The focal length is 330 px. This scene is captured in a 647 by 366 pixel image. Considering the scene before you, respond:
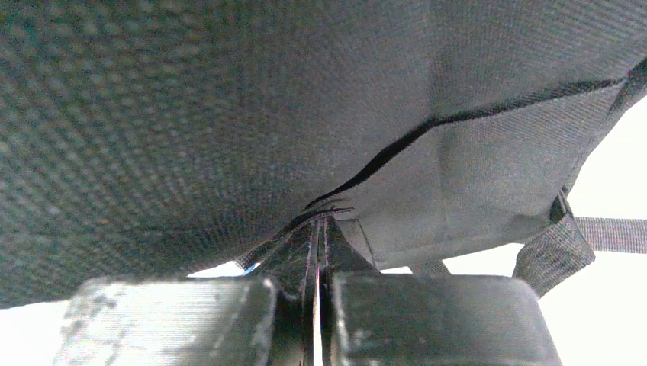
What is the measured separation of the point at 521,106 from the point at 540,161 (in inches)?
1.63

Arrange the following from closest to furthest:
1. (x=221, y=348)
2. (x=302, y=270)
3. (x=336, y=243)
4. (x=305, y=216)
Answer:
(x=221, y=348), (x=302, y=270), (x=336, y=243), (x=305, y=216)

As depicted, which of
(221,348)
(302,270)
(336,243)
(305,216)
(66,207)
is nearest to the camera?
(221,348)

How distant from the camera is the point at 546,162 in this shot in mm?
137

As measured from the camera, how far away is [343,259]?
0.299 feet

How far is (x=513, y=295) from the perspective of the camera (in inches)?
1.31

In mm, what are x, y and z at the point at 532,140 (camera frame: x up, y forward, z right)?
(16, 123, 78)

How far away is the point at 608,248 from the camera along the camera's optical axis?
9.16 inches

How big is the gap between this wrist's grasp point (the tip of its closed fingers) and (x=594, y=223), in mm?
219

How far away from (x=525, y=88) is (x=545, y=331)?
90mm

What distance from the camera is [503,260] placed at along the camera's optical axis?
249 mm

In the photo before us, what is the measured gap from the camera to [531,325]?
31mm

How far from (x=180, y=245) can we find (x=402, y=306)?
66 mm

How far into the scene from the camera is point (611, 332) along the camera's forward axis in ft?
0.729

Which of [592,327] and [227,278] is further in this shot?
[592,327]

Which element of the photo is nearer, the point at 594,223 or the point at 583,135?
the point at 583,135

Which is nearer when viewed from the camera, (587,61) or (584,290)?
(587,61)

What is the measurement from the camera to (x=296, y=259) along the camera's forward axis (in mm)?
91

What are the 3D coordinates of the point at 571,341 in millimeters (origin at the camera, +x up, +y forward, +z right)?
(-109, 227, 171)

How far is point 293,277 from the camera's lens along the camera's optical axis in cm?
7.8

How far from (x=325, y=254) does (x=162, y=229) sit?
4.4cm

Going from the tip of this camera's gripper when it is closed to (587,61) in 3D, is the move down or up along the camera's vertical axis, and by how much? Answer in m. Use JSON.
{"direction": "up", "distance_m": 0.050}

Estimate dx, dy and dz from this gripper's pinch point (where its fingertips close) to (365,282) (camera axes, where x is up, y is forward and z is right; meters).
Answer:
(0.007, -0.116, 0.007)

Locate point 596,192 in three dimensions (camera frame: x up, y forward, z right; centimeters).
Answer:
(-0.6, 24.4, 20.3)

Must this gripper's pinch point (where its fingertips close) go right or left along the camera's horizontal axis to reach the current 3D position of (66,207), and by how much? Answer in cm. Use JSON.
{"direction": "left", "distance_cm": 4.2}
